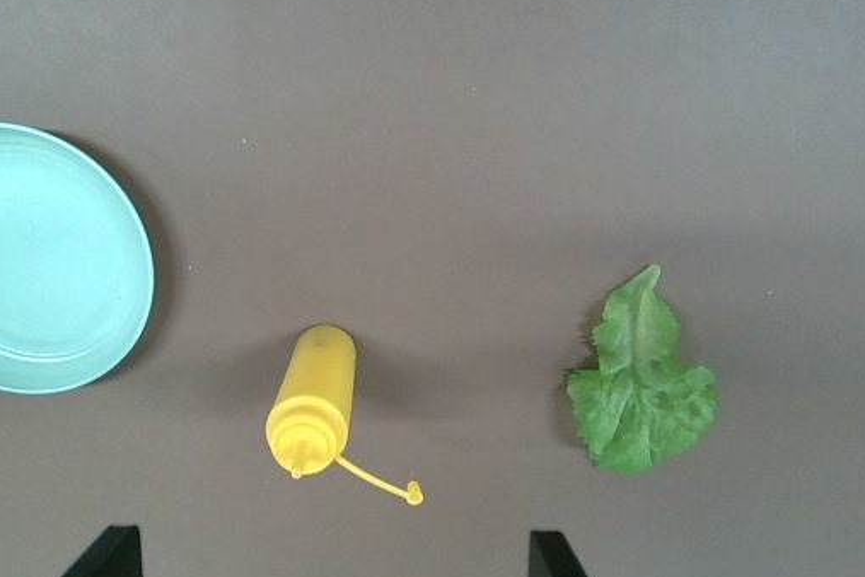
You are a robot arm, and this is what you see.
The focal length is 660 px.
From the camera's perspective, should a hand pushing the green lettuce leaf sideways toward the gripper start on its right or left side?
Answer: right
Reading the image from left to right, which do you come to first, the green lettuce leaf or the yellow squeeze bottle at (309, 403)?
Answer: the yellow squeeze bottle
